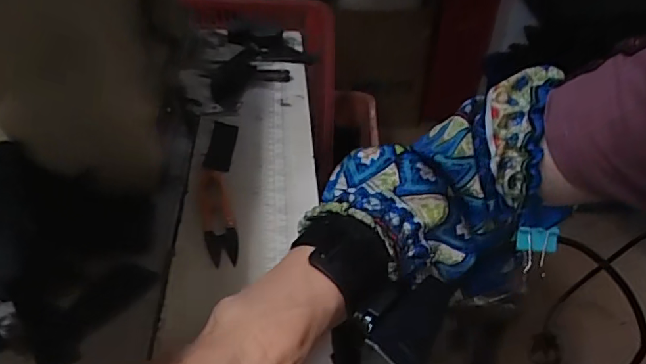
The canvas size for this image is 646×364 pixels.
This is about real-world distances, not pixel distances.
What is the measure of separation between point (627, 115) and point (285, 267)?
0.650 ft

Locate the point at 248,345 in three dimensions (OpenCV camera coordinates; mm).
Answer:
(-35, 78, 245)

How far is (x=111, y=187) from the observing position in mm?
395

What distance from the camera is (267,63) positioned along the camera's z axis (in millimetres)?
611

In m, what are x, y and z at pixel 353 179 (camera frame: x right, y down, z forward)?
(0.020, -0.002, 0.331)

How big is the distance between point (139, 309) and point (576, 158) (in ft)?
0.919

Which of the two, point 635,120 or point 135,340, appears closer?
point 635,120

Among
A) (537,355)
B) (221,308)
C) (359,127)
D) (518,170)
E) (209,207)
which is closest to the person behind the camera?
(221,308)

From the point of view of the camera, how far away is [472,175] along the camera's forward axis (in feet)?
1.021

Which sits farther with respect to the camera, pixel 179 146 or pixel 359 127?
pixel 359 127

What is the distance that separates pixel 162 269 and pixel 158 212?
0.062 metres

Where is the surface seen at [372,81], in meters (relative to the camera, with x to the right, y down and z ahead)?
(0.155, -0.314, 1.626)

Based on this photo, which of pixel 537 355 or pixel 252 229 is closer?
pixel 252 229

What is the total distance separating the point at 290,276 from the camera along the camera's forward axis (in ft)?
0.928

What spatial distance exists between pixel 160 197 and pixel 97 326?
0.409ft

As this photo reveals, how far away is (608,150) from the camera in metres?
0.278

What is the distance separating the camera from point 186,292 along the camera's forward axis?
0.345 meters

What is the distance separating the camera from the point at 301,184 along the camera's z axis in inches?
17.40

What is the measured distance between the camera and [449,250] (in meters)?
0.321

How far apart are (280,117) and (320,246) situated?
260 millimetres

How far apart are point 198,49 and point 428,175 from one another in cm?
41.0

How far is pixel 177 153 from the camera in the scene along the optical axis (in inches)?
18.11

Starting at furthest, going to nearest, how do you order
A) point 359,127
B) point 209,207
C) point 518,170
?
point 359,127 > point 209,207 > point 518,170
